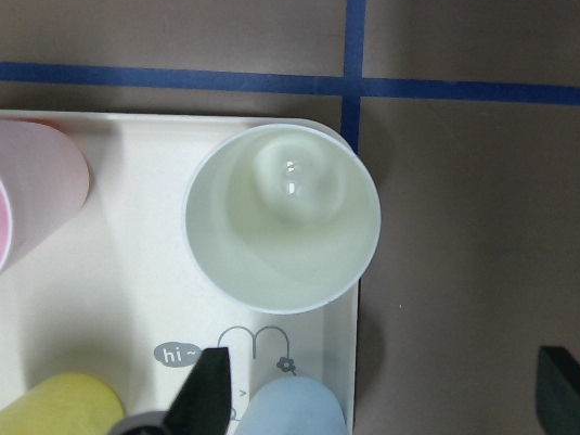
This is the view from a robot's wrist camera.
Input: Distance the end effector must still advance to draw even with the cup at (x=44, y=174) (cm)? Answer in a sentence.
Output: The axial distance from the jaws to the cup at (x=44, y=174) is 7cm.
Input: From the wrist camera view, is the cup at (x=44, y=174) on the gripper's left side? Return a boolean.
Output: true
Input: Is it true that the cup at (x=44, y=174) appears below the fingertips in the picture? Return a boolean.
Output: False.
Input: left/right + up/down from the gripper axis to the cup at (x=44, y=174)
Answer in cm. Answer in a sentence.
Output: To center the cup at (x=44, y=174) on the tool axis, the gripper moves 15cm to the left and 5cm up.
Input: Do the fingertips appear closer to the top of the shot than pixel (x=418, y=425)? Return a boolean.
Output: True.
